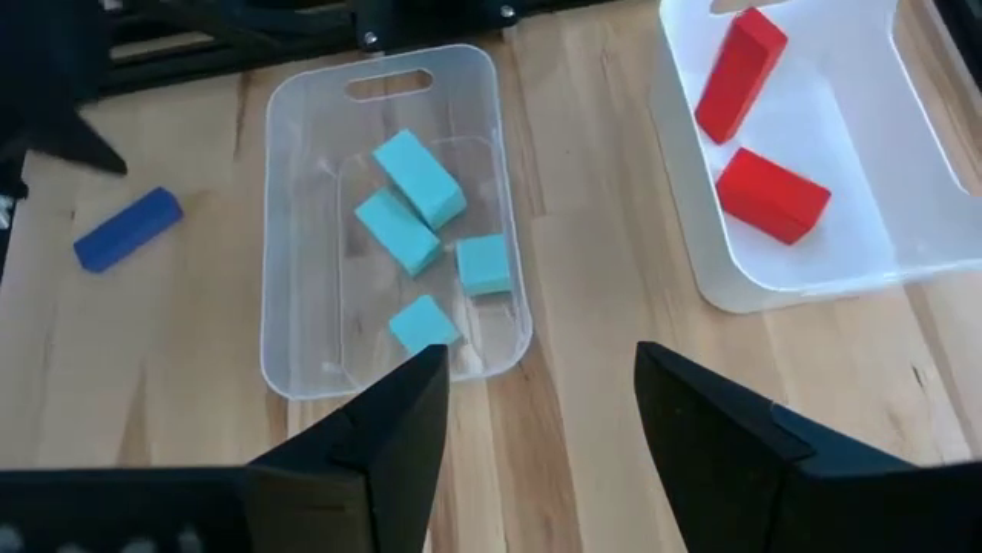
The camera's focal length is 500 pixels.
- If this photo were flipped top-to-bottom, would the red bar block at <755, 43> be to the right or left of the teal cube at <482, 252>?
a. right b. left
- a
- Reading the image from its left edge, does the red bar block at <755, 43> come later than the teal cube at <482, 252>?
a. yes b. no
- a
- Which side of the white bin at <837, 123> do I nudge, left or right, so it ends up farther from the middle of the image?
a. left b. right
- a
